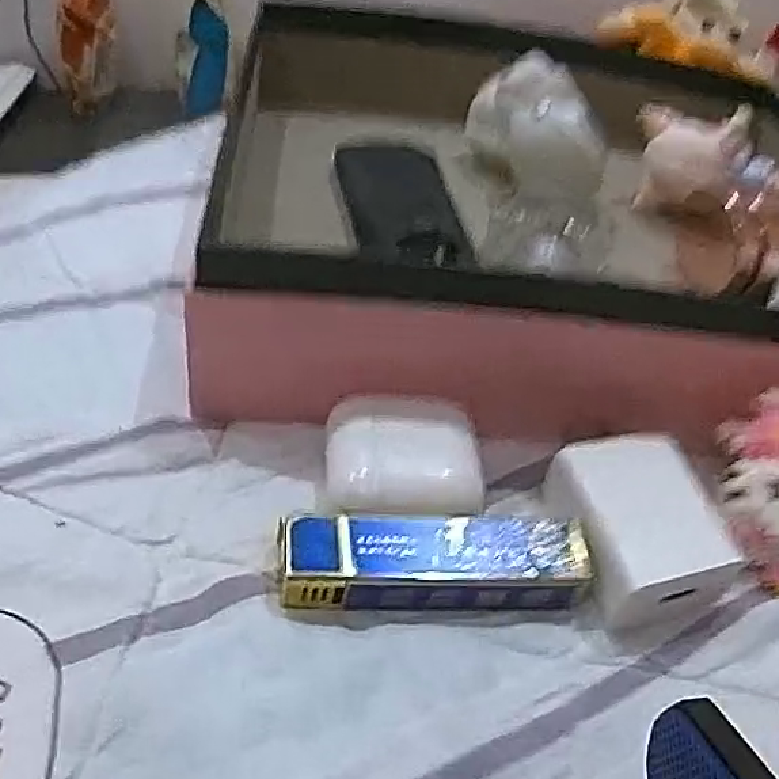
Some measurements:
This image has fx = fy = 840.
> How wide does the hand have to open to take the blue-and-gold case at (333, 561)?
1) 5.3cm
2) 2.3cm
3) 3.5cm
2
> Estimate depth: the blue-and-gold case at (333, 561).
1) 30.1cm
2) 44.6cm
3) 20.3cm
3
